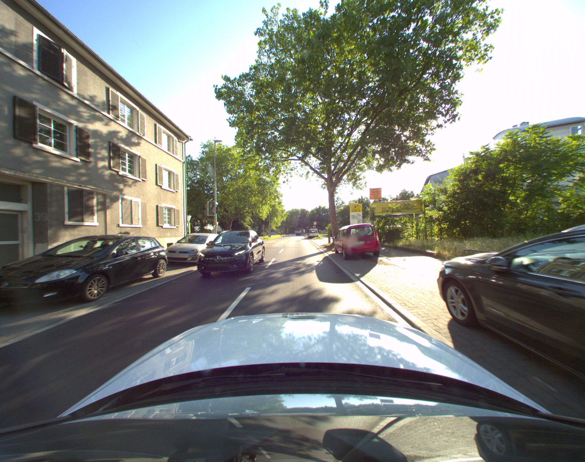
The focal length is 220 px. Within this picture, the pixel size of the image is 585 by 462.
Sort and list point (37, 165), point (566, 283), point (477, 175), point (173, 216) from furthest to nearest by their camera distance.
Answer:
point (173, 216) > point (477, 175) > point (37, 165) > point (566, 283)

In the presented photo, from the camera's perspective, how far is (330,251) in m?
14.6

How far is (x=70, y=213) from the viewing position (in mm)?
9275

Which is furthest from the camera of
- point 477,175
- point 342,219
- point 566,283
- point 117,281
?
point 342,219

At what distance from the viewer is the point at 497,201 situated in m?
13.8

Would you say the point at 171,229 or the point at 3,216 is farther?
the point at 171,229

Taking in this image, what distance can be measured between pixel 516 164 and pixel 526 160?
1.52 metres

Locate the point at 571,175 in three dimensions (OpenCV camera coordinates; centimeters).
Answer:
(1705, -331, 1360)

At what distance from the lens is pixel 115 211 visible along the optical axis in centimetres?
1170

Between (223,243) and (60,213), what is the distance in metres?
6.84

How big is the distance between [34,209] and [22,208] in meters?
0.35

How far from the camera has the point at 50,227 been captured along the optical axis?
8484 mm

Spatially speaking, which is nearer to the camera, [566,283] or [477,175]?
[566,283]

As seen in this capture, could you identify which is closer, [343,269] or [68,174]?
[343,269]

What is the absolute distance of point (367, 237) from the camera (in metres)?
10.0

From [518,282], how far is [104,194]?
14.8 meters

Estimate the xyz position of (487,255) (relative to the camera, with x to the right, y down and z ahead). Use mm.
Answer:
(2325, 315, 2662)

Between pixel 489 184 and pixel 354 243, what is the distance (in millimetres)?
11021

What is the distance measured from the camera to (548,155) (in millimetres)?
12155

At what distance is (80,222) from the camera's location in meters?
9.57

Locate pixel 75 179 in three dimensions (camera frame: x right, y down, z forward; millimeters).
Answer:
(-9717, -2200, 9608)

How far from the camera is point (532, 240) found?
7.43ft

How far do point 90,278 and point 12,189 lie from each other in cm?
666
